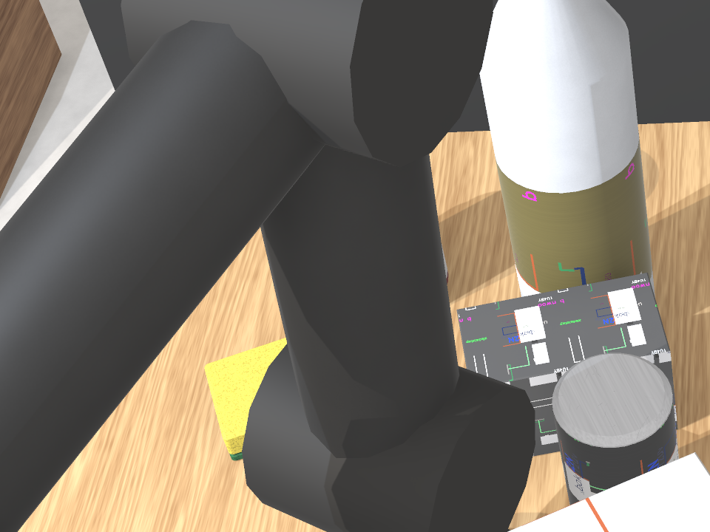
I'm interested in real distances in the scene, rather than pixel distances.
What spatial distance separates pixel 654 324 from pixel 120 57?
621 millimetres

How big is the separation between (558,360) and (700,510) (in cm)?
35.1

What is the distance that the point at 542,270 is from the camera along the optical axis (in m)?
1.017

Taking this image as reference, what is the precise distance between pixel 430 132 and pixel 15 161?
1832 mm

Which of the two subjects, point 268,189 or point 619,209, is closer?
point 268,189

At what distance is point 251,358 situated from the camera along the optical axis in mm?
1094

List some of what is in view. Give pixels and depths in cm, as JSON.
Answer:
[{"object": "can", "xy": [612, 422], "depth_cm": 87.7}]

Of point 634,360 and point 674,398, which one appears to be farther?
point 674,398

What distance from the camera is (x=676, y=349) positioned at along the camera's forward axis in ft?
3.475

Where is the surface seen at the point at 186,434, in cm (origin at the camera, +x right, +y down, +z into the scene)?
(-11.4, 11.4, 109.3)

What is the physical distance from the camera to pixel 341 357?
28.37 inches

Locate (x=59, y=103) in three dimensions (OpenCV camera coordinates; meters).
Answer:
(-0.452, -0.250, 2.479)

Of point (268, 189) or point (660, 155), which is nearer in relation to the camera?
point (268, 189)

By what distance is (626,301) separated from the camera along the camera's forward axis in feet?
3.257

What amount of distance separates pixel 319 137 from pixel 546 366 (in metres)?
0.389

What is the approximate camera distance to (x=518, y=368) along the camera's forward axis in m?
0.974

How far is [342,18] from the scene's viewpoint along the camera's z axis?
58.0 cm

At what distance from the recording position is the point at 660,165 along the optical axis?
3.869 feet
